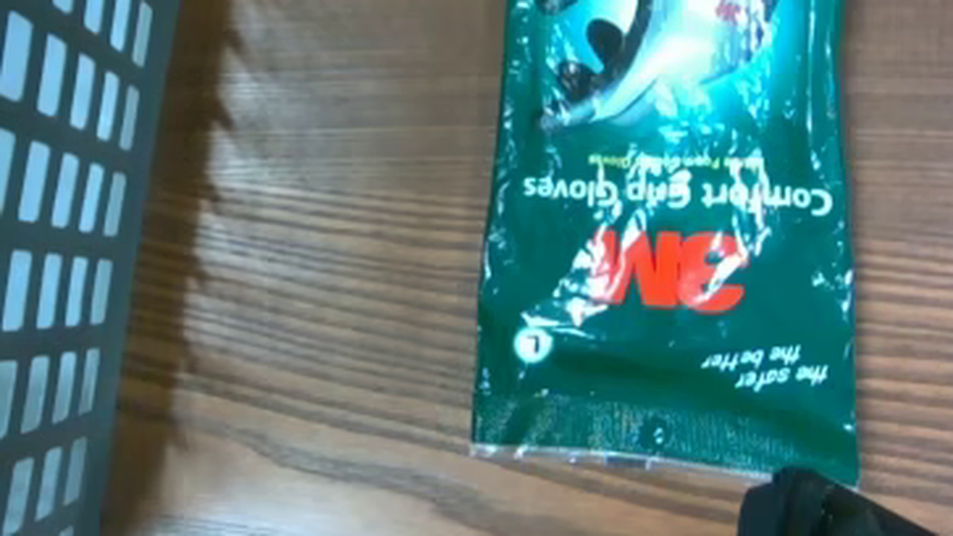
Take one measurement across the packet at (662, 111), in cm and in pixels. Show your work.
Actual size: about 12.8 cm
Endpoints: (501, 109), (837, 114)
Size in the image = sqrt((837 - 501)^2 + (114 - 109)^2) = 336 px
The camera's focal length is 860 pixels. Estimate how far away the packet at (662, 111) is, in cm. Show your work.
Depth = focal length * actual size / size in the image = 860 * 12.8 / 336 = 32.8 cm
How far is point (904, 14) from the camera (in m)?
0.335
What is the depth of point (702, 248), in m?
0.329
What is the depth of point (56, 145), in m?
0.299
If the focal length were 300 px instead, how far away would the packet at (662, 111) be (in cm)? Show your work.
Depth = focal length * actual size / size in the image = 300 * 12.8 / 336 = 11.4 cm
